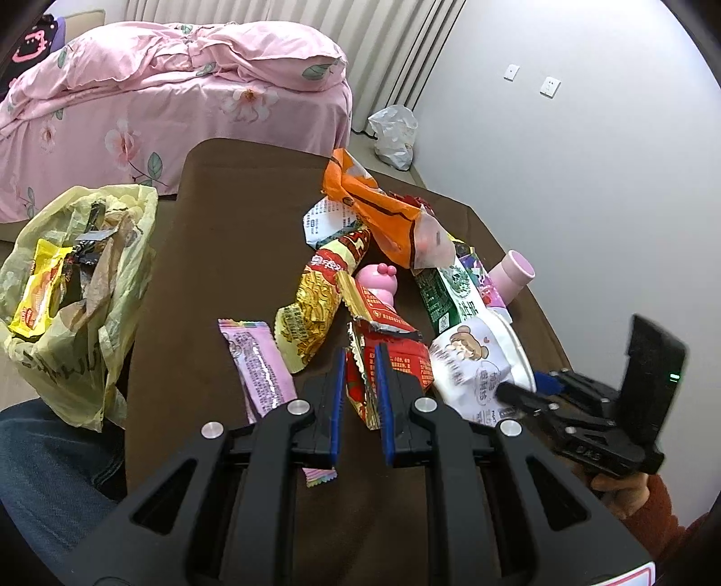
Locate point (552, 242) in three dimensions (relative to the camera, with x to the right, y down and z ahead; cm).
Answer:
(64.3, -15.0, 74.0)

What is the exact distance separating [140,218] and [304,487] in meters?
0.284

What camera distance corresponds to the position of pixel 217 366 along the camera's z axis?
0.510 ft

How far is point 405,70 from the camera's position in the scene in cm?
161.7

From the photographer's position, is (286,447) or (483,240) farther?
(483,240)

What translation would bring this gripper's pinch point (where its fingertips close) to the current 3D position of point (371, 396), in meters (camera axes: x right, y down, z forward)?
(0.006, 0.012, -0.017)

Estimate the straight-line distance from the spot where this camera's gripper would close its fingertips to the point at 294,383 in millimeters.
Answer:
64

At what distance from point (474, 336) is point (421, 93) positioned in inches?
88.96

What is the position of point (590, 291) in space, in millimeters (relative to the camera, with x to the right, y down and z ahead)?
(669, 10, 587)

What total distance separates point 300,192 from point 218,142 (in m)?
0.173

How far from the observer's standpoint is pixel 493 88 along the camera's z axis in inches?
38.64

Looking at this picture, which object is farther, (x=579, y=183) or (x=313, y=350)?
(x=579, y=183)

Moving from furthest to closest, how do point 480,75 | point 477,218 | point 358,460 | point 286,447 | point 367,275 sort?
point 480,75 → point 477,218 → point 367,275 → point 358,460 → point 286,447

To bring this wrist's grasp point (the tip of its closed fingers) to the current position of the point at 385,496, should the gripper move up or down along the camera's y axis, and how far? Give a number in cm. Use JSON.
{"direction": "down", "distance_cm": 10.1}

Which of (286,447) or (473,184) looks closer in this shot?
(286,447)

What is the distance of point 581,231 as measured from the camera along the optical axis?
627 millimetres

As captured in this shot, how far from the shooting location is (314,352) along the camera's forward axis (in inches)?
7.13

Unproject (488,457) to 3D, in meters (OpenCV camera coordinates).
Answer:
(0.038, 0.050, 0.063)

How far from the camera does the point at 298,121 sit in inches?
17.06

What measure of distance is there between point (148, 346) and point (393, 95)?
90.55 inches

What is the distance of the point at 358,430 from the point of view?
0.168m

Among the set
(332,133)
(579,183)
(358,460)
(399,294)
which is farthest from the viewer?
(579,183)

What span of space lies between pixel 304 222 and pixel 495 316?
0.200m

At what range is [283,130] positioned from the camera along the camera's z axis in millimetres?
440

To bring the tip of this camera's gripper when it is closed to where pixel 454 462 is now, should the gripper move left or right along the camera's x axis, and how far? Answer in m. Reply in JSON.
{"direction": "right", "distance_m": 0.024}

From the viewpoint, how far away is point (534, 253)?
0.818 metres

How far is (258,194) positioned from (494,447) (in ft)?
1.010
